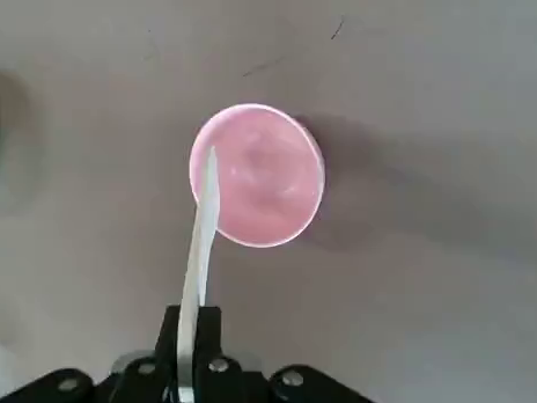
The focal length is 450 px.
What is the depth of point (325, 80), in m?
0.386
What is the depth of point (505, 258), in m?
0.341
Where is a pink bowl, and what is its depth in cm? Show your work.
Pixel: (270, 159)
Opposite edges: (256, 104), (256, 247)
Size in pixels = 247 − 104 = 143 px
Real size ≈ 11.9 cm
Depth = focal length × real size ÷ size in pixels = 450 × 11.9 ÷ 143 = 37.4 cm
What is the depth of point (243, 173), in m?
0.422
